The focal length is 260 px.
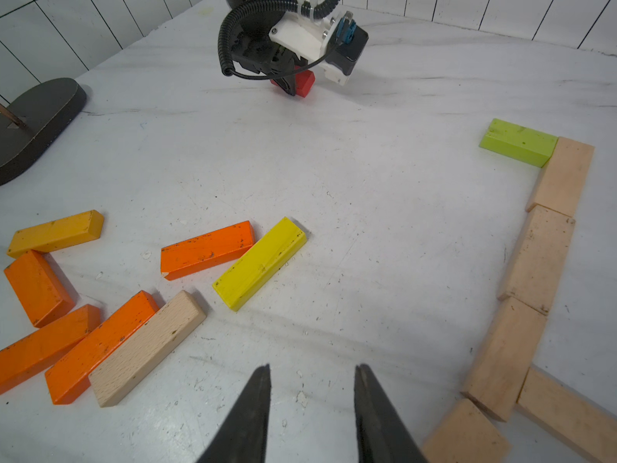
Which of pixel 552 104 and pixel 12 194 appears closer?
pixel 552 104

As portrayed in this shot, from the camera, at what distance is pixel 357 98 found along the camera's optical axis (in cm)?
34.5

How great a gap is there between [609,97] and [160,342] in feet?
1.688

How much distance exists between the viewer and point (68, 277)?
0.880 ft

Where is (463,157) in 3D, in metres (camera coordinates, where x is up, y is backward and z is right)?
(0.074, -0.275, 0.166)

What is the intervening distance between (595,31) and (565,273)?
34.7 cm

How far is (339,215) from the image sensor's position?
261 millimetres

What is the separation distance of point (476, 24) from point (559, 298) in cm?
41.7

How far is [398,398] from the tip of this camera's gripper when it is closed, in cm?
12.0

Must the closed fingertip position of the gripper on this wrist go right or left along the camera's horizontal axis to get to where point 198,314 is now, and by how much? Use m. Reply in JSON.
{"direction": "left", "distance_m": 0.093}

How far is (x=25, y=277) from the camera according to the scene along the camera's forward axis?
0.258 m

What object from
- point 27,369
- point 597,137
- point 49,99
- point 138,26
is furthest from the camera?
point 138,26

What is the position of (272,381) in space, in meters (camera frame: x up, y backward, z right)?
(-0.105, -0.197, -0.027)

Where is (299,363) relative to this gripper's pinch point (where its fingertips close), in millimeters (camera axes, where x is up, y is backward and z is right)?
(-44, -105, -9)

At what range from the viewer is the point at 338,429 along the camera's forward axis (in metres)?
0.177

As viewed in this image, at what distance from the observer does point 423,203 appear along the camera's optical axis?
25.4 centimetres

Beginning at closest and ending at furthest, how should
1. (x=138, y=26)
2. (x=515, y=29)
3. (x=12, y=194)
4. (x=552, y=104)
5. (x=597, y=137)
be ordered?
(x=597, y=137) < (x=552, y=104) < (x=12, y=194) < (x=515, y=29) < (x=138, y=26)

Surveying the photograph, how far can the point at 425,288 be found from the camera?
0.215 m

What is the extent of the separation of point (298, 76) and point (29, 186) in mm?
380

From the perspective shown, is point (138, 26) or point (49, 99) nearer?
point (49, 99)

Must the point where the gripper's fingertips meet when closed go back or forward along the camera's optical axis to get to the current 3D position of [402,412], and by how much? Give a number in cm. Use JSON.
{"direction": "forward", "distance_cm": 8.1}

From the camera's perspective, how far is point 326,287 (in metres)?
0.227

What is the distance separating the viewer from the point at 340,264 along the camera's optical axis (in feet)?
0.773

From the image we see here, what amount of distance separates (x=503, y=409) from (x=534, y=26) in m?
0.474

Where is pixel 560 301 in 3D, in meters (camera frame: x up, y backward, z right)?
(-0.049, -0.196, 0.192)

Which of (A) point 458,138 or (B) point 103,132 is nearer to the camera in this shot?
(A) point 458,138

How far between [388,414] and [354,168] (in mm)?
247
